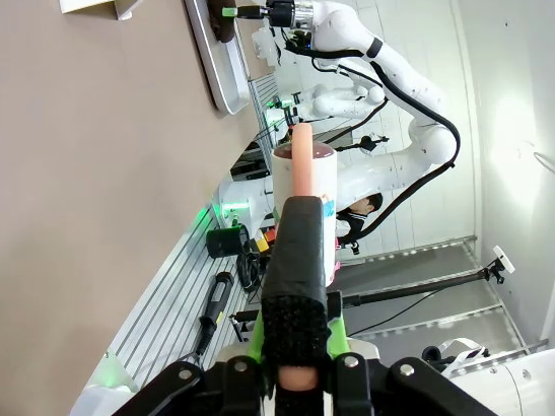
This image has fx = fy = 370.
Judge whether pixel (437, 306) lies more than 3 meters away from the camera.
Yes

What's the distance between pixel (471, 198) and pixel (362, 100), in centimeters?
Just about 253.8 centimeters.

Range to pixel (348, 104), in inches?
I'd estimate 89.5 inches.

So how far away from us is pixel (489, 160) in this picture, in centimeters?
343.3 centimeters or so.

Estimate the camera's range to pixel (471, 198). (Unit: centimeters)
401.5 centimeters from the camera.

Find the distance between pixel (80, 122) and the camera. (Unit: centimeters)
Somewhere near 34.5 centimeters.

